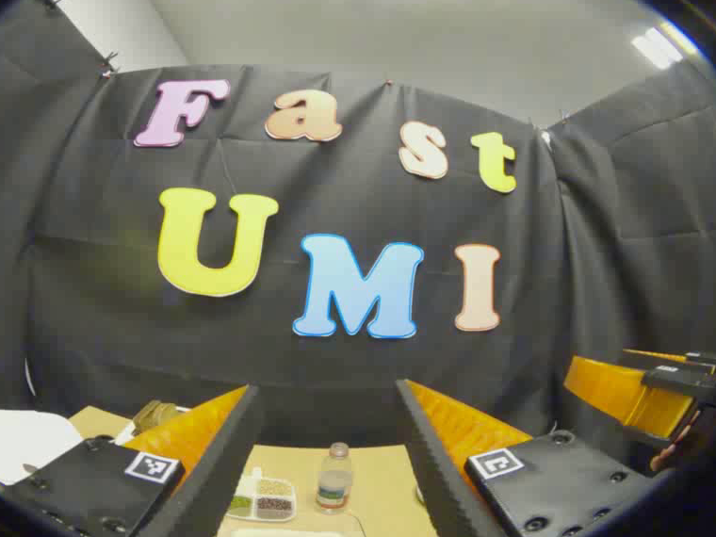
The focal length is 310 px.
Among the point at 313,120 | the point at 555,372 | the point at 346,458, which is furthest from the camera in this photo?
the point at 313,120

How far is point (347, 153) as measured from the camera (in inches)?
35.02

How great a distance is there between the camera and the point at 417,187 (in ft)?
3.026

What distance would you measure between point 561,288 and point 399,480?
0.751 meters

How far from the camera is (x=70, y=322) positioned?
611 millimetres

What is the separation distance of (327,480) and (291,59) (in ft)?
9.199

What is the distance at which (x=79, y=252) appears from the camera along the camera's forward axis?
24.99 inches

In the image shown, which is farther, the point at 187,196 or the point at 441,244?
the point at 441,244

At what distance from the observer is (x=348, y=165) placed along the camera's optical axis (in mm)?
885

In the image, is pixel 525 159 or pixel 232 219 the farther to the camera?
pixel 525 159

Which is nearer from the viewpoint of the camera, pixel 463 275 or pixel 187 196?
pixel 187 196

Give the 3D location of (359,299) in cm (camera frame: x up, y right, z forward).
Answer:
(-9.9, 0.5, 85.4)

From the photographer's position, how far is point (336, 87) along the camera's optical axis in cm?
91.0

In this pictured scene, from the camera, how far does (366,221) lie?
2.897 ft

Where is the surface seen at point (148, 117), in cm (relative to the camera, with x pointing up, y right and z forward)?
(61.0, -72.6, 74.1)

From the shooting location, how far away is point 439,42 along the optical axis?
1.509m

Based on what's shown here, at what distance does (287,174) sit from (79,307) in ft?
2.731

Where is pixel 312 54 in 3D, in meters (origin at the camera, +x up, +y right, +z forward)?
(1.914, -0.299, 1.780)

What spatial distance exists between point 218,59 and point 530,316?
300.0cm

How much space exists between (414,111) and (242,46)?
1960mm

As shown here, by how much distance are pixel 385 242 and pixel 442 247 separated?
0.612 feet

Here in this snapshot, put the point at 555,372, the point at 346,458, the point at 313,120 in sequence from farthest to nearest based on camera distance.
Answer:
1. the point at 313,120
2. the point at 555,372
3. the point at 346,458

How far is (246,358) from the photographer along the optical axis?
0.778 meters
